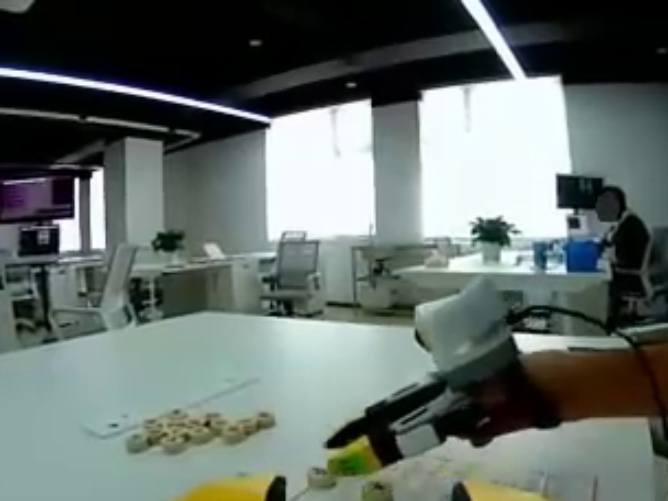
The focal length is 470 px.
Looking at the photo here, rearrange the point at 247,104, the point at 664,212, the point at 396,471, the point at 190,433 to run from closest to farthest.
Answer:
the point at 396,471
the point at 190,433
the point at 664,212
the point at 247,104

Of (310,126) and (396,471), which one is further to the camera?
(310,126)

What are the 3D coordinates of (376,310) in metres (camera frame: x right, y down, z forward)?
(0.440, 0.621, 4.766)

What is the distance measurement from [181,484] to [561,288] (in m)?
2.10

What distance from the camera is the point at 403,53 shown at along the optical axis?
433.9 centimetres

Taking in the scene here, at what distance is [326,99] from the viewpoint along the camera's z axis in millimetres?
5706

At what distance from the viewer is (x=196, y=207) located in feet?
22.18

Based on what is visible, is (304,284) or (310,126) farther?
(310,126)

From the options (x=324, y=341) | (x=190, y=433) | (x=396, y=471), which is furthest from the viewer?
(x=324, y=341)

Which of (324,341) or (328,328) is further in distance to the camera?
(328,328)

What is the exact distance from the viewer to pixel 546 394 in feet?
1.10

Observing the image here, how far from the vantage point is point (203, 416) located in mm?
554

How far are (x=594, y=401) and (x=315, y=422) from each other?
1.089 ft

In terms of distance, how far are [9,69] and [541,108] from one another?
520.1cm

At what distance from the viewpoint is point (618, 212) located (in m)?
3.17

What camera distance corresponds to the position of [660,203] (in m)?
3.79

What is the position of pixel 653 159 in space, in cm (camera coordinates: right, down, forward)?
(318.2, -96.2, 383.1)

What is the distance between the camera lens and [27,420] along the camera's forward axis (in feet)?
1.68

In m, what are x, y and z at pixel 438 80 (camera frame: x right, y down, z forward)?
(1.161, -1.939, 4.961)

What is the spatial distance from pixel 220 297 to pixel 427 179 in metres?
2.55

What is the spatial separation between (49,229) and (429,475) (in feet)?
10.85

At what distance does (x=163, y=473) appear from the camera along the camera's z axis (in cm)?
41.0

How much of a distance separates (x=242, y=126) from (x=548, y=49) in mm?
4147
